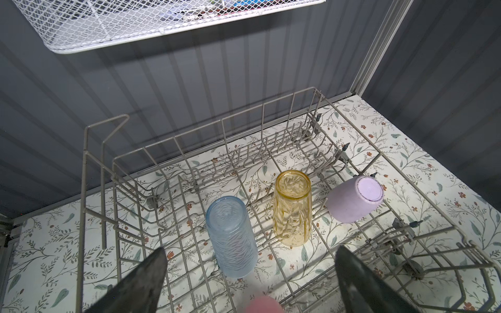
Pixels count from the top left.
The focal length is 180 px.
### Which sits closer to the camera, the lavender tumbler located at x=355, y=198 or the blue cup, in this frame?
Pretty sure it's the blue cup.

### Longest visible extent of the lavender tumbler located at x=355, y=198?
Somewhere around 0.115 m.

